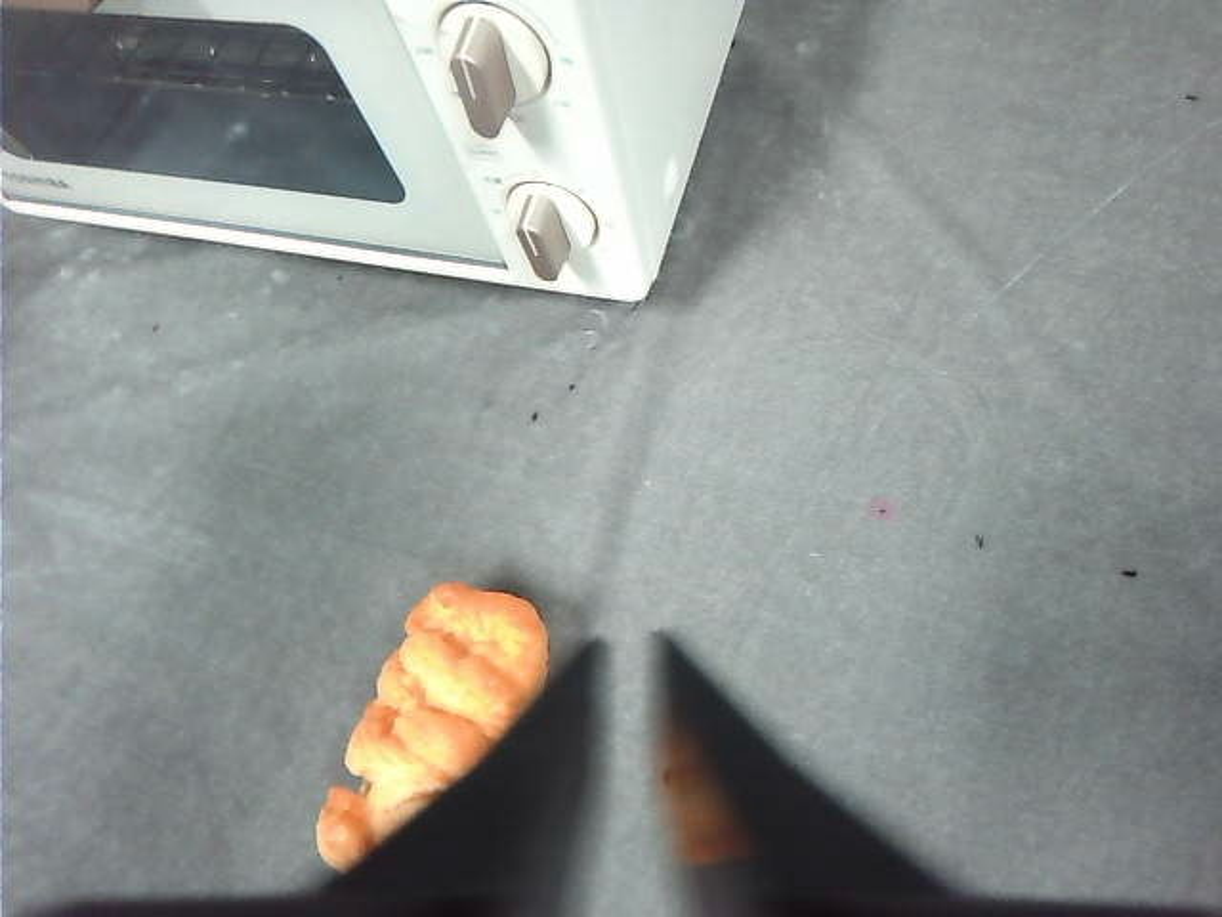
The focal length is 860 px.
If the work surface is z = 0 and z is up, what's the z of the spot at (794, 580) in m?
0.000 m
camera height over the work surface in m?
0.332 m
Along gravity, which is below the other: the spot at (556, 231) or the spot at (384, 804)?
The spot at (384, 804)
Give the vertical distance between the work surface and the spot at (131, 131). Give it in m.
0.056 m
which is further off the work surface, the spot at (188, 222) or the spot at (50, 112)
The spot at (50, 112)
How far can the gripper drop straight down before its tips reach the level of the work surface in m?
0.210 m
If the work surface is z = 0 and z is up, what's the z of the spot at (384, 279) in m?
0.000 m
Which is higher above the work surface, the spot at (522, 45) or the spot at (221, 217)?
The spot at (522, 45)
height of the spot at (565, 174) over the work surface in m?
0.104 m
